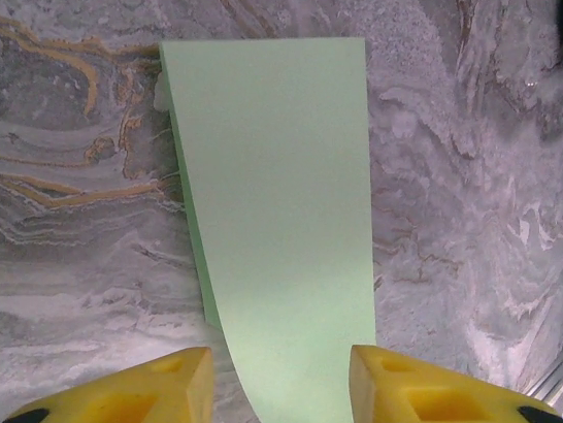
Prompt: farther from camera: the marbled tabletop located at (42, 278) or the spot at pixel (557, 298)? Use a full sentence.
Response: Of the two, the marbled tabletop located at (42, 278) and the spot at pixel (557, 298), the farther is the spot at pixel (557, 298).

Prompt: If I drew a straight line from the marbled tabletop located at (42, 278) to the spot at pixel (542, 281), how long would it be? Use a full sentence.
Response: The vector from the marbled tabletop located at (42, 278) to the spot at pixel (542, 281) has a length of 49.3 centimeters.

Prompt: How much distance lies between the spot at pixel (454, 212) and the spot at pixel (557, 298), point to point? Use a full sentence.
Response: Measured point to point, the spot at pixel (454, 212) and the spot at pixel (557, 298) are 33.4 centimeters apart.

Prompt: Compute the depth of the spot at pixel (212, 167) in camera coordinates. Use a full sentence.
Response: The depth of the spot at pixel (212, 167) is 14.1 centimeters.

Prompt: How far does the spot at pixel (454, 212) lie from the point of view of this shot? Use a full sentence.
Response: The depth of the spot at pixel (454, 212) is 27.8 centimeters.

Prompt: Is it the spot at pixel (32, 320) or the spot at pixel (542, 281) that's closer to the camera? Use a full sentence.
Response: Comparing the spot at pixel (32, 320) and the spot at pixel (542, 281), the smaller distance from the camera belongs to the spot at pixel (32, 320).

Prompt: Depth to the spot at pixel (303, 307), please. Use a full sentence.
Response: Relative to the camera, the spot at pixel (303, 307) sits at a depth of 18.1 centimeters.

